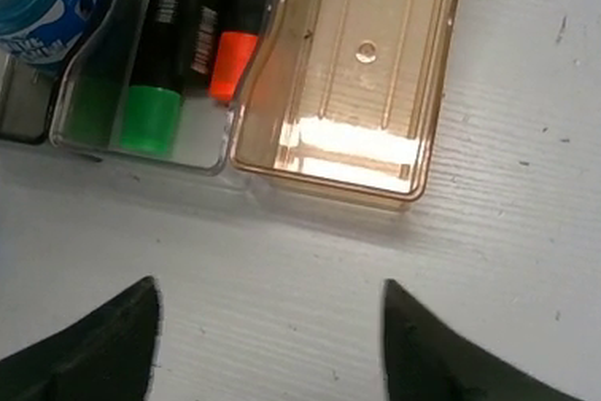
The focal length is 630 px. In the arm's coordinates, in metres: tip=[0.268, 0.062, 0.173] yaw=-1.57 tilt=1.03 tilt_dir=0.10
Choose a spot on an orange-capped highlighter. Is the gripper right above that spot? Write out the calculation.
Orange-capped highlighter: at (247, 15)
Where the gripper would land: (333, 300)
Offset right in the image ≈ -0.041 m
Offset up in the image ≈ 0.140 m
Image right, in the arm's axes = (cos(yaw), sin(yaw)) = (cos(-1.57), sin(-1.57)) = (0.001, -1.000)
Image up, in the arm's axes = (-sin(yaw), cos(yaw)) = (1.000, 0.001)
Move = offset right × image right + offset up × image up = -0.041 × (0.001, -1.000) + 0.140 × (1.000, 0.001) = (0.140, 0.041) m
Target = tip + move = (0.268, 0.062) + (0.140, 0.041) = (0.408, 0.103) m
Length of the move = √(0.140² + 0.041²) = 0.146 m
Lined up (within 0.02 m)? 0.146 ≥ 0.02, so no
